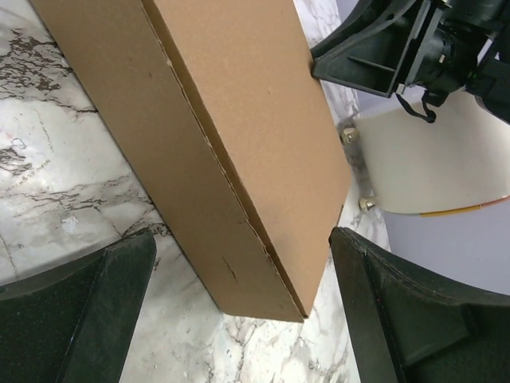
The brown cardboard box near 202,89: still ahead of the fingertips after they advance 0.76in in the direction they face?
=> Yes
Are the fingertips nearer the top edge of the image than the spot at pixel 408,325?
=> Yes
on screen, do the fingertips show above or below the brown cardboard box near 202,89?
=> Below
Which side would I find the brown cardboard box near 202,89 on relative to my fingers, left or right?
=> Left
